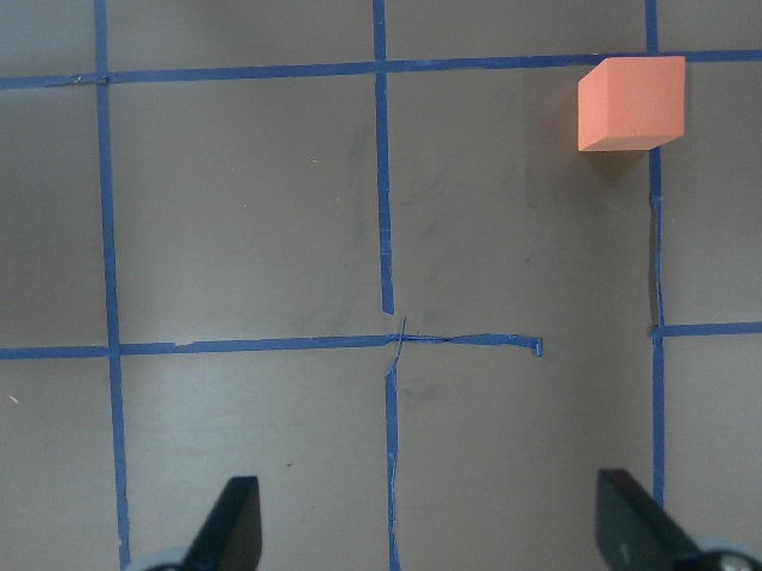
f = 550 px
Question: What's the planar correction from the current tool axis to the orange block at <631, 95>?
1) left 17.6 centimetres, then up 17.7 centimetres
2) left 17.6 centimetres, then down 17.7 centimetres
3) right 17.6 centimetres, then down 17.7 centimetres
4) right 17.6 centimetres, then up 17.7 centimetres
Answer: 4

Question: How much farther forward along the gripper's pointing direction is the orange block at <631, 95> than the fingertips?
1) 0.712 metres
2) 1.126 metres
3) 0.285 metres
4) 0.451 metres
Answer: 3

